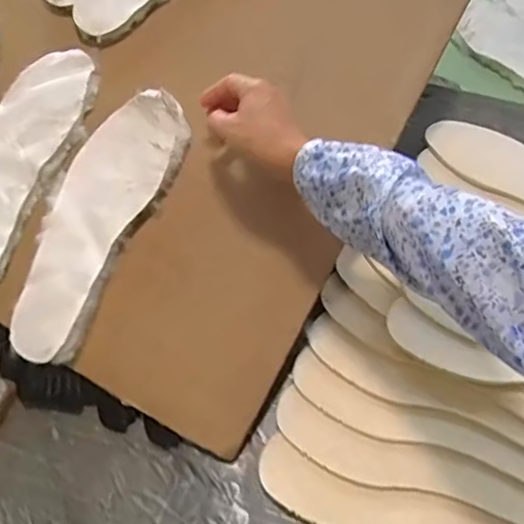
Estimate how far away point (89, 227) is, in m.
0.543
